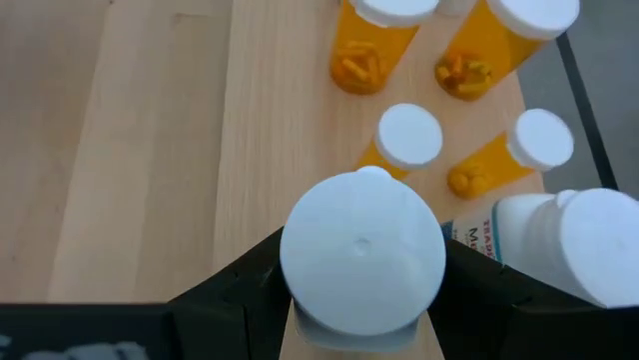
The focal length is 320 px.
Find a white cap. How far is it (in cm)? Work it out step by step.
Position in the image: (362, 253)
Opposite edges: (337, 176), (388, 331)
Apparent span = √((388 − 337)² + (331 − 176)²) = 163 px
True span ≈ 3.9 cm
Distance from the camera = focal length × true span ÷ apparent span = 320 × 3.9 ÷ 163 = 7.7 cm
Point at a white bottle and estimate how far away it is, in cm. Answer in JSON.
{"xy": [562, 236], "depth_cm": 9.9}
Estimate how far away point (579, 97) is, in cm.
139.7
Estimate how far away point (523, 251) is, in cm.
10.9
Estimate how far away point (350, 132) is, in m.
0.193
